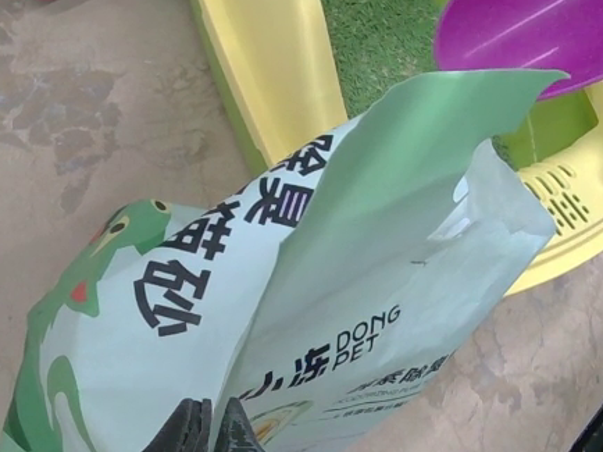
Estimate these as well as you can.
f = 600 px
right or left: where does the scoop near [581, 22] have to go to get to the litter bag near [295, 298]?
left

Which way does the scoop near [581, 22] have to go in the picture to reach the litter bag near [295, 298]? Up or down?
down

